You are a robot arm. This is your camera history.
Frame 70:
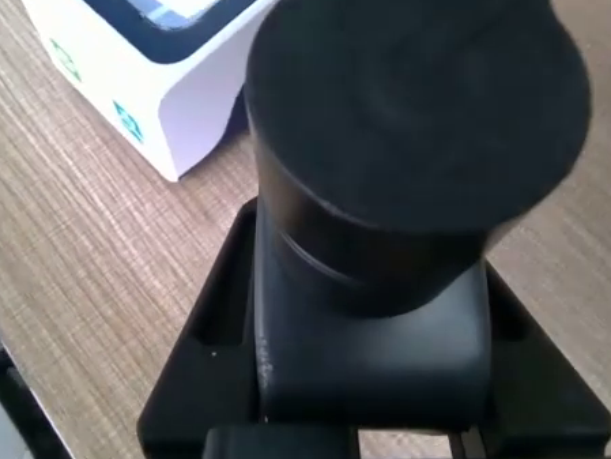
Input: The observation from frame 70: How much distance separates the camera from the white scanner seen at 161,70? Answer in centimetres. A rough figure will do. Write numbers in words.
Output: Fourteen centimetres
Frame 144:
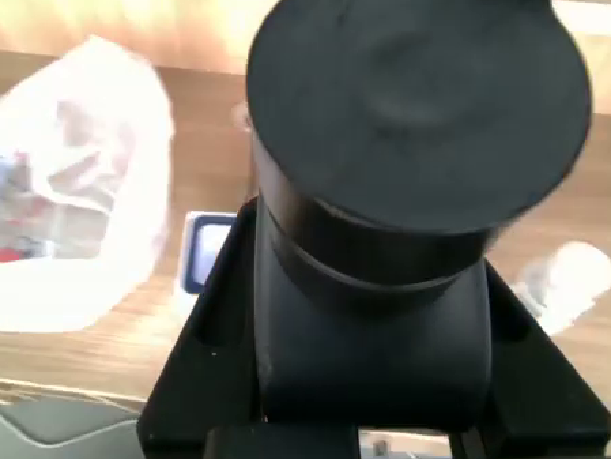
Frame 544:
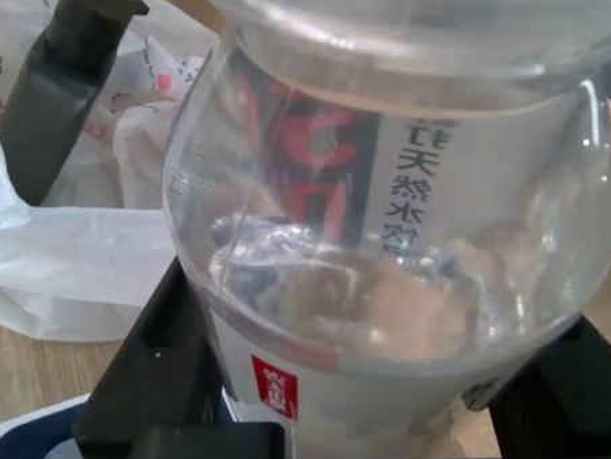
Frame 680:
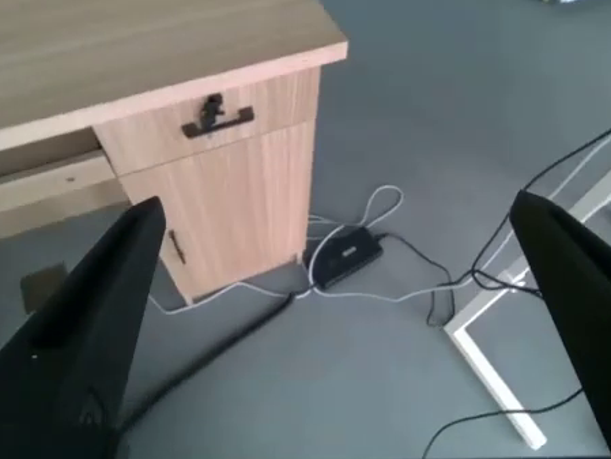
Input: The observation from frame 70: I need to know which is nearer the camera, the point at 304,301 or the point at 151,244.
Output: The point at 304,301
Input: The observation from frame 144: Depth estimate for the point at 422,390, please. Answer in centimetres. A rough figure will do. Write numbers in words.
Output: Seven centimetres
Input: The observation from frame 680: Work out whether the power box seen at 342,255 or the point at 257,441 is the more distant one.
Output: The power box seen at 342,255
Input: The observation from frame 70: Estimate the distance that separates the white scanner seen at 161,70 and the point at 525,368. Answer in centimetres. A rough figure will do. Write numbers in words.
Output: Thirteen centimetres
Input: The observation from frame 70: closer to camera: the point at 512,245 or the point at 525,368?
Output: The point at 525,368
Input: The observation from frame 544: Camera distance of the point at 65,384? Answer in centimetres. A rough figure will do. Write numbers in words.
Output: Twenty-one centimetres
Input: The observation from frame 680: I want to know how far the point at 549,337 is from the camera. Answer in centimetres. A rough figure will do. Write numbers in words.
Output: One hundred twenty-one centimetres
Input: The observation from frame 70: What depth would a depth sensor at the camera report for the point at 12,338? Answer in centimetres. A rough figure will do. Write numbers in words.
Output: Sixteen centimetres
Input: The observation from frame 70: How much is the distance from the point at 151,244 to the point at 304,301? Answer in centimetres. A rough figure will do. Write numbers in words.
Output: Twelve centimetres
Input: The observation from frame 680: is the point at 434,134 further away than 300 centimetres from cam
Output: No
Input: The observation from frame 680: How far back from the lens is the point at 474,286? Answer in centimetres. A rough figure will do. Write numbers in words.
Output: One hundred twenty-five centimetres
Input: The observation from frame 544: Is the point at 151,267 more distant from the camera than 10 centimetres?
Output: Yes
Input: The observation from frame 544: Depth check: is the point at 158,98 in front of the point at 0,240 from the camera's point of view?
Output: No
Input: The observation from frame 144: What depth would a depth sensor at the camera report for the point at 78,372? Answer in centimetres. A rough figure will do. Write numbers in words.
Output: Forty-five centimetres
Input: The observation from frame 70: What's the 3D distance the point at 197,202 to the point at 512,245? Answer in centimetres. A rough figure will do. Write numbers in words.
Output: Thirteen centimetres
